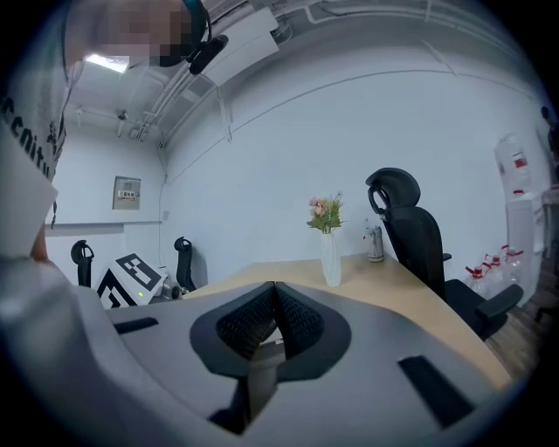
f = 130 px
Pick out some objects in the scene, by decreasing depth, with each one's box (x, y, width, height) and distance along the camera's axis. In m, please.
- black office chair: [174, 237, 23, 55]; 1.366 m
- pink flower bouquet: [307, 192, 35, 42]; 0.466 m
- white vase: [321, 233, 21, 54]; 0.457 m

